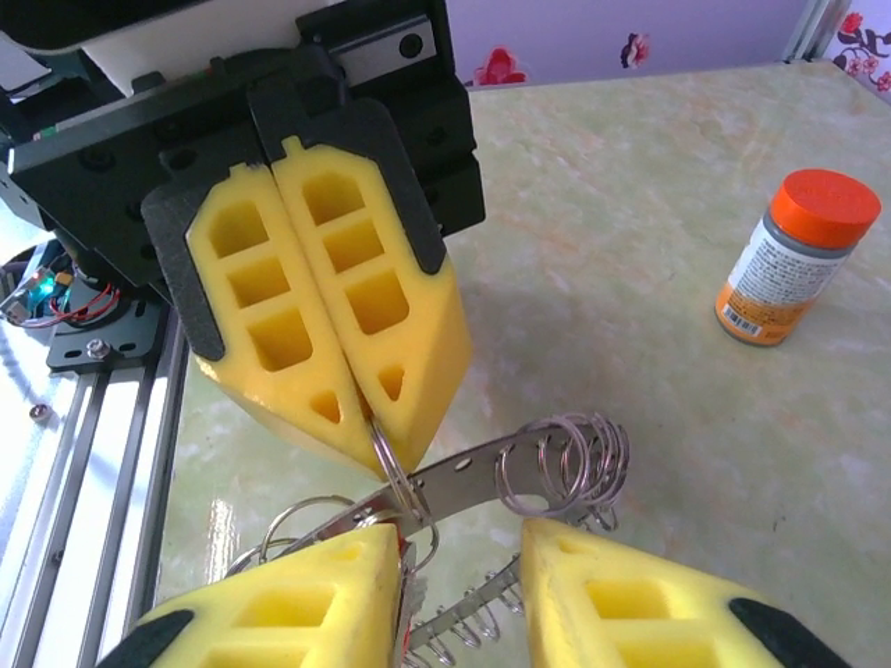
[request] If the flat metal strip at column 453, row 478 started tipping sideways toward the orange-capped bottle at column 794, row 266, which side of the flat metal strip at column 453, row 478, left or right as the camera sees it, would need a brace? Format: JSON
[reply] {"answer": "right"}
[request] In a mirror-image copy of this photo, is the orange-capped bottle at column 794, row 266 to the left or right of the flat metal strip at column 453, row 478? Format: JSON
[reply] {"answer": "left"}
